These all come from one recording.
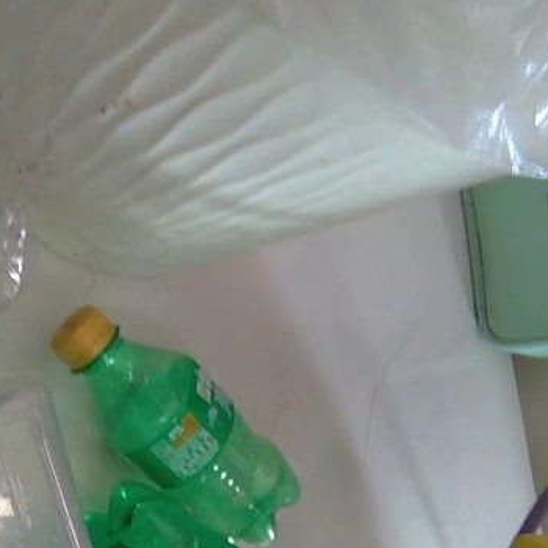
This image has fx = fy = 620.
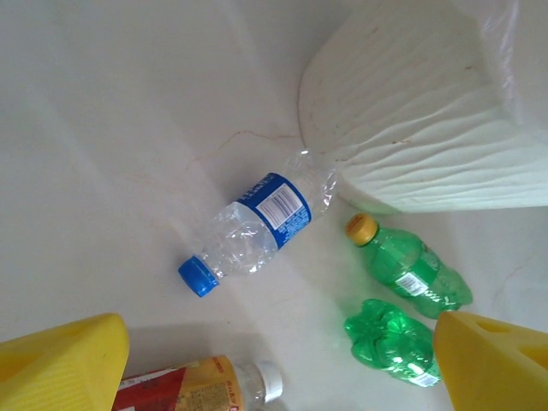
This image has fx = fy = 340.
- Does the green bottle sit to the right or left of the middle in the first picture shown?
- left
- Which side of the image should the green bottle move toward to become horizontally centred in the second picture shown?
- left
